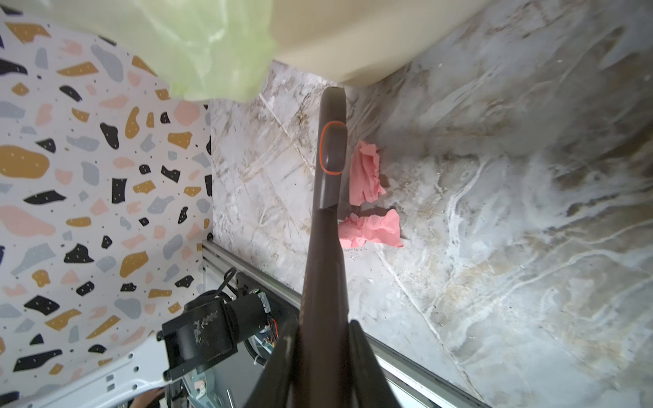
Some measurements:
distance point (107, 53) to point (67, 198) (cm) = 29
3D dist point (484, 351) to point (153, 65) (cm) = 27
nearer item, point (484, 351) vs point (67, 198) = point (484, 351)
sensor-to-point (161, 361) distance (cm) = 30
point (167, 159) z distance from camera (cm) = 56
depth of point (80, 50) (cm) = 44
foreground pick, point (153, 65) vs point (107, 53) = point (153, 65)
